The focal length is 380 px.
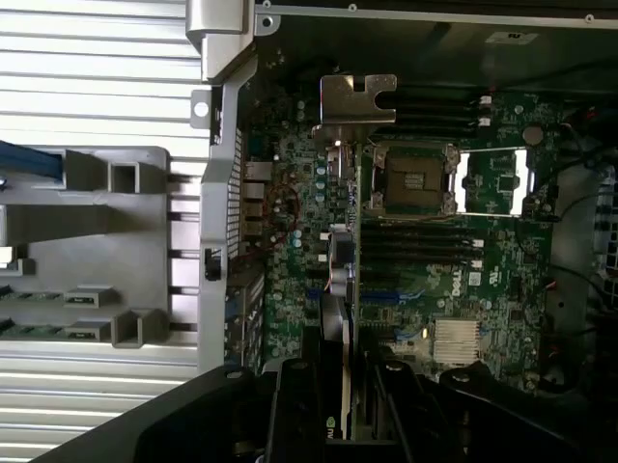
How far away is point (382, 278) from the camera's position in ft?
1.24

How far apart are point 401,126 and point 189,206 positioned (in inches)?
9.00

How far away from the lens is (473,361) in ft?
1.24

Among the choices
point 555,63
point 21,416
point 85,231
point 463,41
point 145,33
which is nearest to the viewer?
point 463,41

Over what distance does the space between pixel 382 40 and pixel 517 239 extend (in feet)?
0.76

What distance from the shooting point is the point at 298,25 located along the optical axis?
23.6cm

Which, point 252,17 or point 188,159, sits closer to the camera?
point 252,17

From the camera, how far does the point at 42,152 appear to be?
329 mm

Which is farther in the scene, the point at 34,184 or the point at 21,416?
the point at 21,416

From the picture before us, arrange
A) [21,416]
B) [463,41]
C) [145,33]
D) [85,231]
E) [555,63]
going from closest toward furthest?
[463,41]
[555,63]
[85,231]
[145,33]
[21,416]

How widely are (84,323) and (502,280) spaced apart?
1.398 ft

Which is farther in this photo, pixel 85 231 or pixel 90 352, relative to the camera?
pixel 90 352

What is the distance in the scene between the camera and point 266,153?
0.37m

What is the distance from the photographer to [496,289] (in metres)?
0.38

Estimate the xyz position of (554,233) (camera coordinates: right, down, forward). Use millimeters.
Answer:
(246, -2, 376)

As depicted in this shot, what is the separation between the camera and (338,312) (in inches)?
5.69

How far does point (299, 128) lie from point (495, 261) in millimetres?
233

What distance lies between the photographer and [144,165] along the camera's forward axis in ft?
1.18

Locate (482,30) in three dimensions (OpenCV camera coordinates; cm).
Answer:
(11.1, -13.2, 24.1)

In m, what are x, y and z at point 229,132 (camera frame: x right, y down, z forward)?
(-0.050, -0.065, 0.238)

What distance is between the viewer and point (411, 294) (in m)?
0.38

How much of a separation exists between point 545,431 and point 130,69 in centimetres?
44.4

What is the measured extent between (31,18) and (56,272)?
26.5 cm
